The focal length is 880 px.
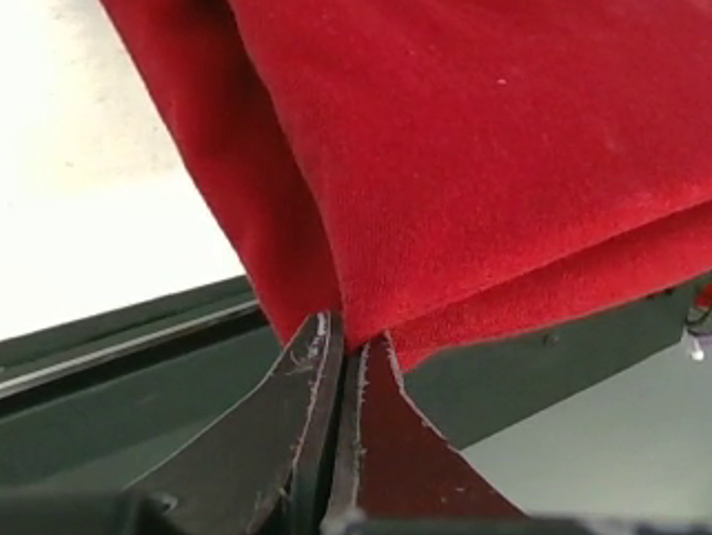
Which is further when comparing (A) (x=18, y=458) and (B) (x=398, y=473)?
(A) (x=18, y=458)

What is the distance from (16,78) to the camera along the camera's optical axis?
0.272 meters

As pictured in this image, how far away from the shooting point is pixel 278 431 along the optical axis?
9.5 cm

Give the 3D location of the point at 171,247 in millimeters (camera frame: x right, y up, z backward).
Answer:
(-70, 8, -333)

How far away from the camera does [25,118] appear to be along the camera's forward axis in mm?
279

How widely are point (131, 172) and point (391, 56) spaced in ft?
0.490

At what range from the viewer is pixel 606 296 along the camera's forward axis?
0.189 meters

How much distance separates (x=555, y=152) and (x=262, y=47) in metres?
0.066

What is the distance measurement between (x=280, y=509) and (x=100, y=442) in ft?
1.006

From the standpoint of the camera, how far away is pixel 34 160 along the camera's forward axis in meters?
0.287

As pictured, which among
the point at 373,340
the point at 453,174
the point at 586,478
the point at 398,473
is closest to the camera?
the point at 398,473

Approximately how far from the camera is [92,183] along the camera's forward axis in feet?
0.993

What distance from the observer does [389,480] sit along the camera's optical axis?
8.2cm

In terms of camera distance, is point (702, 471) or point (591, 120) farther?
point (702, 471)

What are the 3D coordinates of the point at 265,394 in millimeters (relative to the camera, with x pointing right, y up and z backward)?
(-11, -15, -107)

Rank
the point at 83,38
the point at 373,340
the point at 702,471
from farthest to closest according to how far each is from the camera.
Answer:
the point at 702,471, the point at 83,38, the point at 373,340

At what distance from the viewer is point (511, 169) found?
173 mm

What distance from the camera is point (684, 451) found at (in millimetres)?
697

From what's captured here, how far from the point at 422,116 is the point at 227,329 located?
21.2 cm

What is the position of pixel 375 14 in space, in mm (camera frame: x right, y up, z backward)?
(5, 58, -198)

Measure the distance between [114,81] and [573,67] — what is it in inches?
6.10

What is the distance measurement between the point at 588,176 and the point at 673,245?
0.111ft

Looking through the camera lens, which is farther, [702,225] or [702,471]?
[702,471]
